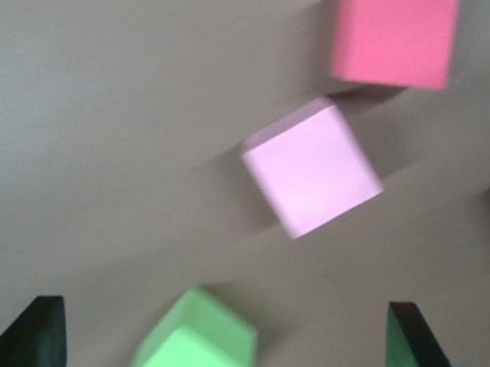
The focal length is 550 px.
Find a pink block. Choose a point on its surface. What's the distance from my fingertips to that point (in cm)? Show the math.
Where the fingertips would meet: at (227, 328), depth ≈ 16.4 cm
Pink block: at (305, 161), depth ≈ 32.8 cm
Ahead = object depth - fingertip depth = 32.8 - 16.4 = 16.4 cm
Right of the fingertips ≈ 3.7 cm
Down from the fingertips ≈ -3.8 cm
Total distance = √(ahead² + right² + down²) = √(16.4² + 3.7² + (-3.8)²) = 17.2 cm
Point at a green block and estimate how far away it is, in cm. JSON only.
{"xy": [195, 359], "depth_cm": 34.9}
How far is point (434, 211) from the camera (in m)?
0.395
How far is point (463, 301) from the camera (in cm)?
40.5
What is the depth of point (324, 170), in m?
0.329
